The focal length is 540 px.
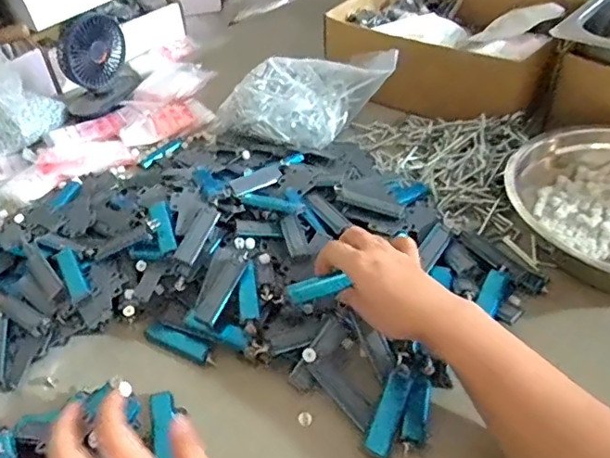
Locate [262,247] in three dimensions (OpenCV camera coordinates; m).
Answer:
(-0.048, 0.020, 0.595)

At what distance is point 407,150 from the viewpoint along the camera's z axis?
0.75 metres

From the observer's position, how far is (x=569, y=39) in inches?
26.43

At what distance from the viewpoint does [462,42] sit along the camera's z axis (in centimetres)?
86.6

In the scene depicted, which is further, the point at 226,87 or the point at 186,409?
the point at 226,87

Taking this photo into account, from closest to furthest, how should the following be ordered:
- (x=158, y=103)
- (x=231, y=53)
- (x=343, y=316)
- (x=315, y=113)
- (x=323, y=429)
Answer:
1. (x=323, y=429)
2. (x=343, y=316)
3. (x=315, y=113)
4. (x=158, y=103)
5. (x=231, y=53)

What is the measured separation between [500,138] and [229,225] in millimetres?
374

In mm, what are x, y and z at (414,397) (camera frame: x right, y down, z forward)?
(94, 147, 492)

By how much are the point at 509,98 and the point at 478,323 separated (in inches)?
17.43

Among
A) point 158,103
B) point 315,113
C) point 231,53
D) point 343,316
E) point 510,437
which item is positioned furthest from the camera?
point 231,53

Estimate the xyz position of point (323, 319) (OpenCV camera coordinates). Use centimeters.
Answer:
(1.7, 9.0, 54.8)

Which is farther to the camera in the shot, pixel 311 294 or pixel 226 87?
pixel 226 87

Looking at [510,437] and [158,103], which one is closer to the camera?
[510,437]

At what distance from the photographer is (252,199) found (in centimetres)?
62.1

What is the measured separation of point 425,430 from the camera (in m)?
0.47

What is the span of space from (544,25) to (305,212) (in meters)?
0.47

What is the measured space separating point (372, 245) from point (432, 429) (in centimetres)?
16.4

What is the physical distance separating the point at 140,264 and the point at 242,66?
830mm

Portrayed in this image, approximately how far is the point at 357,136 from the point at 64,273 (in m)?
0.46

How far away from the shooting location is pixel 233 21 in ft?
4.01

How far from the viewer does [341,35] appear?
837mm

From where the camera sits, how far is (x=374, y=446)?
465mm

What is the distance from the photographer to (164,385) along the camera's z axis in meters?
0.52
